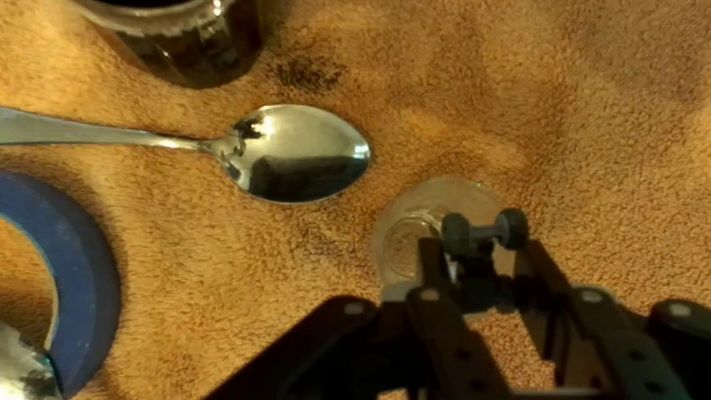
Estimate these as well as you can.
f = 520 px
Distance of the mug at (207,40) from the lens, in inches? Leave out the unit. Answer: 7.0
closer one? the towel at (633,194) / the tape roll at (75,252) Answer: tape roll
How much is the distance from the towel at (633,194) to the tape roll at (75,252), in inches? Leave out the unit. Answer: 9.8
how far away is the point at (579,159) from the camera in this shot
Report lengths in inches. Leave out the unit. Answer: 9.8
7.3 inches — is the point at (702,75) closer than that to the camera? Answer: No.
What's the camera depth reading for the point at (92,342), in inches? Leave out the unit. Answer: 8.0
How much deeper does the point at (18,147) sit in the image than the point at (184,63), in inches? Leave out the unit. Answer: 1.5
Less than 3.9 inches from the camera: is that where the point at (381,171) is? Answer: No.
